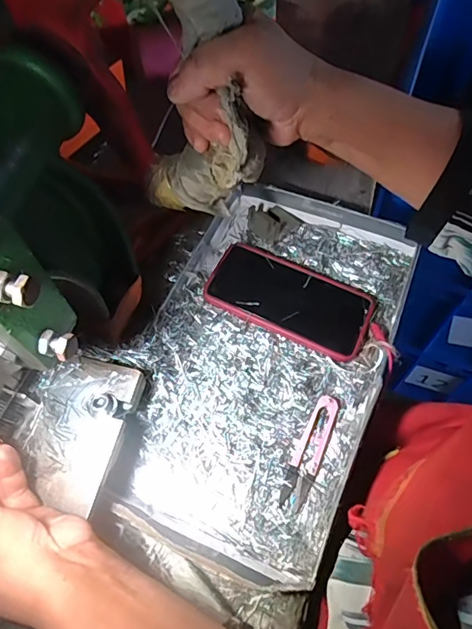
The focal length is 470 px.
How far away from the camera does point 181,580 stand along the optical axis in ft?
1.13

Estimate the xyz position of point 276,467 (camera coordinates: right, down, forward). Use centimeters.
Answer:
(3.5, 13.1, 39.9)

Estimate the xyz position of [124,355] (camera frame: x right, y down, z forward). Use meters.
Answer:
(-0.095, 0.035, 0.397)

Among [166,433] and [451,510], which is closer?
[451,510]

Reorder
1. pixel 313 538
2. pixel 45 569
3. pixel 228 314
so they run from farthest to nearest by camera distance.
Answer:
pixel 228 314, pixel 313 538, pixel 45 569

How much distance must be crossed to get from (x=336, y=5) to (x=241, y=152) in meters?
0.61

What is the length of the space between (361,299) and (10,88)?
34.2 centimetres

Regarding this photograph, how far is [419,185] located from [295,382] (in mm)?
202

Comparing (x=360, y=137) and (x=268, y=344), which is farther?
(x=268, y=344)

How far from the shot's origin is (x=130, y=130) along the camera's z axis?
35.4 centimetres

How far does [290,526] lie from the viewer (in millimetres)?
379

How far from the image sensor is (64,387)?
369 millimetres

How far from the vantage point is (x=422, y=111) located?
11.83 inches

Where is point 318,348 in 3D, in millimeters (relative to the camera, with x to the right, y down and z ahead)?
(79, 32, 441)

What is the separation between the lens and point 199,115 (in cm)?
29.7

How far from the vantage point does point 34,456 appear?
0.34 metres

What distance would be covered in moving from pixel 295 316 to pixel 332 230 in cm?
12.6

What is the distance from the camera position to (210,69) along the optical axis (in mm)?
257

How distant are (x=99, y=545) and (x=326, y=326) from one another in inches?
10.64

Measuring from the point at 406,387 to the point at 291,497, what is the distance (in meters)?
0.80

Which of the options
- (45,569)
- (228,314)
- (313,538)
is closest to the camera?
(45,569)

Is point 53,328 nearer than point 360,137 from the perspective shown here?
Yes

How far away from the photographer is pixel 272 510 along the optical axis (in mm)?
384
